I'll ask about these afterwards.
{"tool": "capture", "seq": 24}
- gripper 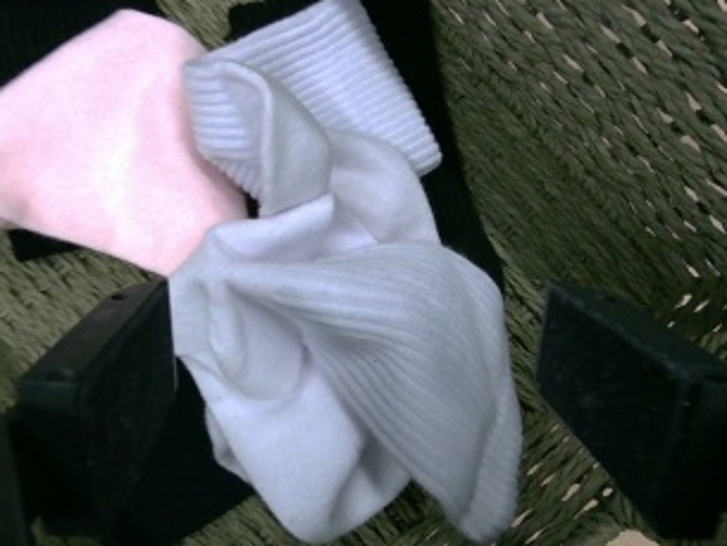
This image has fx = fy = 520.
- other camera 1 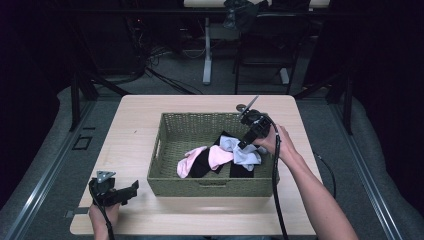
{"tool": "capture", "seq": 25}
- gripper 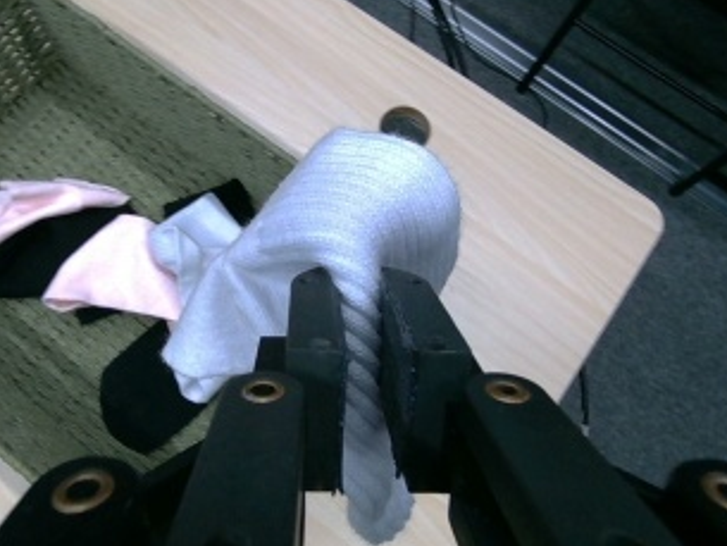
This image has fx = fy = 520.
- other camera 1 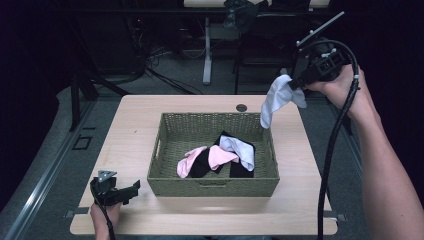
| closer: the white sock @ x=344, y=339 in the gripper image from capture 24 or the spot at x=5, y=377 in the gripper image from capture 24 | the white sock @ x=344, y=339 in the gripper image from capture 24 |
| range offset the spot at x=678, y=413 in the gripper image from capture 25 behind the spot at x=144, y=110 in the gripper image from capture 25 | 69.1 cm |
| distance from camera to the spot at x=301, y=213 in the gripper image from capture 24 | 14.1 cm |
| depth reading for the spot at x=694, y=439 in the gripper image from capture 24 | 6.7 cm |
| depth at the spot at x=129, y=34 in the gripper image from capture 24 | 15.9 cm |
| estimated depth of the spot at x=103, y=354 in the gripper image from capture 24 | 6.8 cm |
